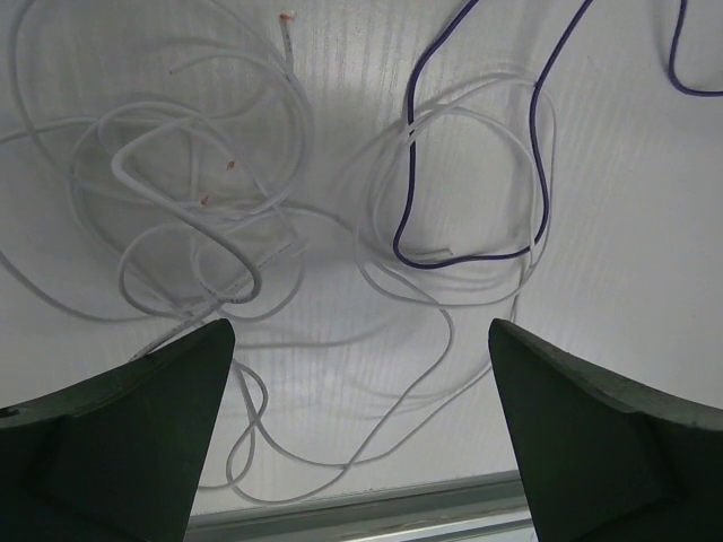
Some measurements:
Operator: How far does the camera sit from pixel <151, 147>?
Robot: 12.7cm.
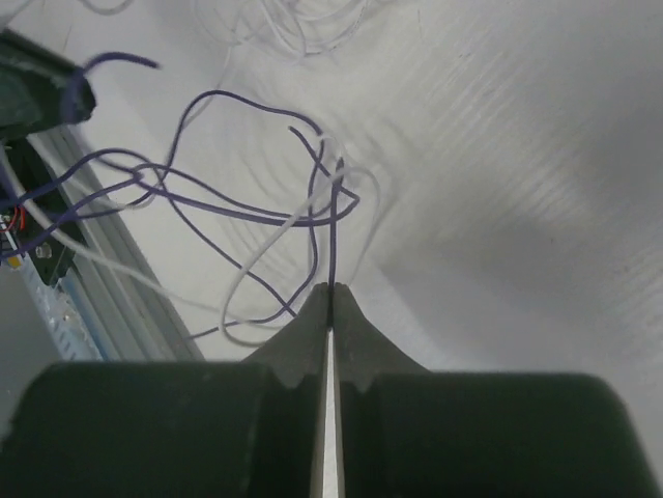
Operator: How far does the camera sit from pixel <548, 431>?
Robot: 3.2cm.
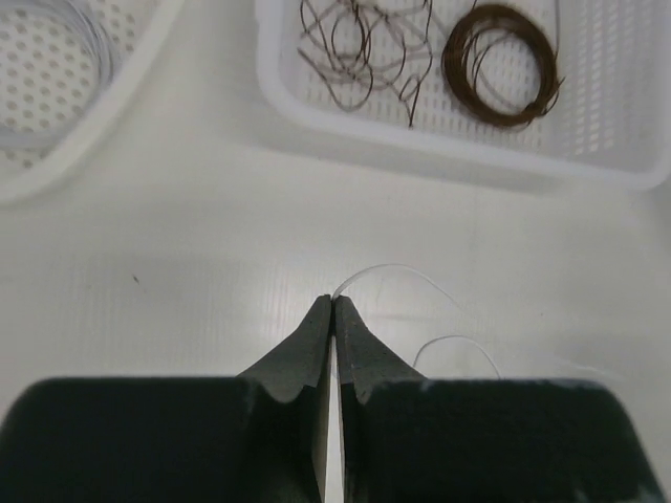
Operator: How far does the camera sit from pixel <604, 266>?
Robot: 44.5cm.
